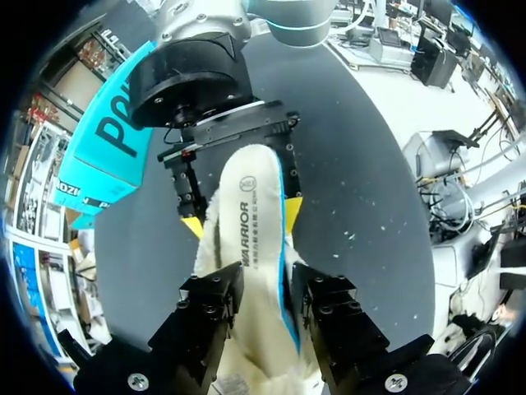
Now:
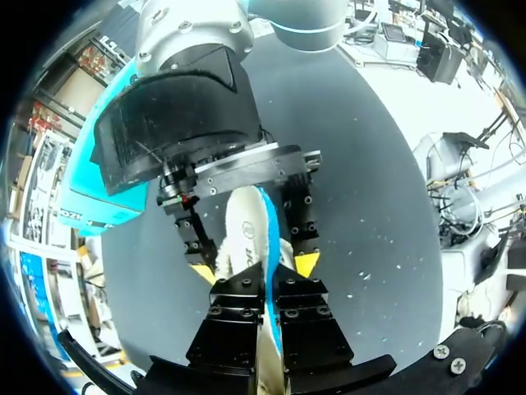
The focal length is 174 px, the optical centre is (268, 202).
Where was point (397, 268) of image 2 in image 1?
[383, 234]
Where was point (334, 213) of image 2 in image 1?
[320, 180]
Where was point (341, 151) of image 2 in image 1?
[327, 130]
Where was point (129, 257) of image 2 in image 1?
[121, 234]
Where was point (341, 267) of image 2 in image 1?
[328, 230]
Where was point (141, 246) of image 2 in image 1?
[135, 221]
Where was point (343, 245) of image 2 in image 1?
[329, 209]
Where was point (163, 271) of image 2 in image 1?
[154, 242]
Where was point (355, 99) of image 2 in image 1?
[341, 90]
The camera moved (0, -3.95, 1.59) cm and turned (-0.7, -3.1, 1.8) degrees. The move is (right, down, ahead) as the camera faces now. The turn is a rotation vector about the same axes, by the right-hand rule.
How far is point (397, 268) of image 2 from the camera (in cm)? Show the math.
Same point in image 1: (383, 234)
Lens distortion: too large to triangulate
Estimated depth ≈ 13.3 cm
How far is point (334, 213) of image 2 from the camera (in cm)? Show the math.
Same point in image 1: (320, 180)
Lens distortion: small
With the camera's turn undone = (320, 180) rotated by (0.7, 3.1, -1.8) degrees = (330, 176)
Shift in y = 176 - 213 = -37 px
Pixels from centre = 176 - 202 = -26 px
Depth = (focal length * move down - pixels from centre * move ahead) / shift = (174 * (-3.95) - (-26) * 1.59) / (-37) = (-687.3 - (-41.34)) / (-37) = -645.96 / (-37) = 17.5 cm
